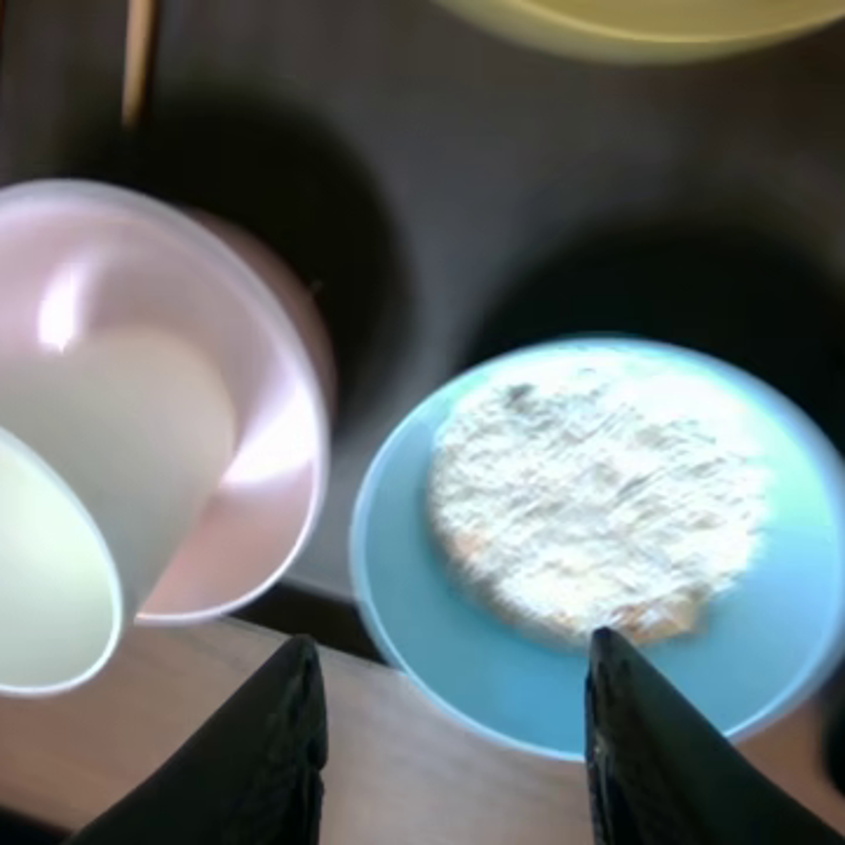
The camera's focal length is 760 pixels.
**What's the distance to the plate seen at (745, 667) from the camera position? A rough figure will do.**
196 millimeters.

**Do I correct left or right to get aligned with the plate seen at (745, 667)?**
Right.

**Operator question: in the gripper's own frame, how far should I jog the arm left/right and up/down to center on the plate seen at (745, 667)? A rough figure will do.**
Right 79 millimeters and down 69 millimeters.

